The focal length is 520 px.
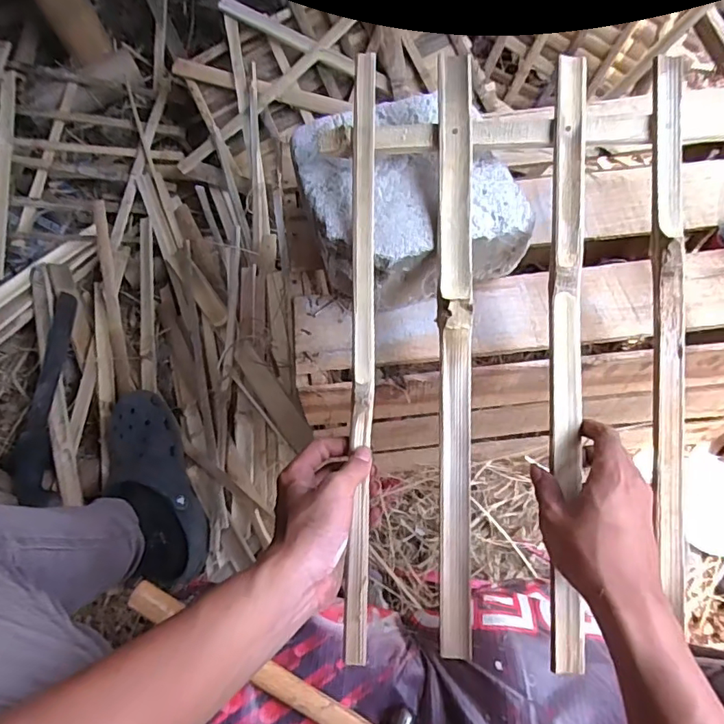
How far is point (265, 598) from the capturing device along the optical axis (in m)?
0.32

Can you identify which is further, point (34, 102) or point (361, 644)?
point (34, 102)

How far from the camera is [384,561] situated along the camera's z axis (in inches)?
28.20

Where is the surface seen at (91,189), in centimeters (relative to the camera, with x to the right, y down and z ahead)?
(-58.7, -37.4, 111.7)

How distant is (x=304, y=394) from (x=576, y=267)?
0.899ft

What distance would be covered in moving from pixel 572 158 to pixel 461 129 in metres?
0.10

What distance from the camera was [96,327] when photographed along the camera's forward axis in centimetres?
89.1

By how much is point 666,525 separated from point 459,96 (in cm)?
41.1

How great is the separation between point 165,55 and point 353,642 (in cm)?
129.9

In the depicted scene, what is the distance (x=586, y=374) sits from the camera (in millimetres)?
527

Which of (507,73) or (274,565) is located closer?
(274,565)

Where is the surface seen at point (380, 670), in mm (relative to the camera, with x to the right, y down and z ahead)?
(16, 270, 451)

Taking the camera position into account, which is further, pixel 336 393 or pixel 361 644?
pixel 336 393

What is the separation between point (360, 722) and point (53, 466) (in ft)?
1.95

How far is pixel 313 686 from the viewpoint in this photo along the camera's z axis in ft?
1.45

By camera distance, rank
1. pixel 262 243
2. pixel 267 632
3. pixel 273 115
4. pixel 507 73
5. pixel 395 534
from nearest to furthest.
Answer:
pixel 267 632 < pixel 395 534 < pixel 262 243 < pixel 273 115 < pixel 507 73

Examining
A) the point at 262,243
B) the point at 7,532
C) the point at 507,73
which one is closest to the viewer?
the point at 7,532

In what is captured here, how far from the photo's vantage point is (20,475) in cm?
75.9

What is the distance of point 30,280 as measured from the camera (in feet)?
3.06

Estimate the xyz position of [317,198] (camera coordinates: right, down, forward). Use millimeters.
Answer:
(-42, -153, 483)

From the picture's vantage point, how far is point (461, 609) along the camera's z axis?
41.3 cm

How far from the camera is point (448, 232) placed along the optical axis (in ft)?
1.47

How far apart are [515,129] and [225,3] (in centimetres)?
79.2
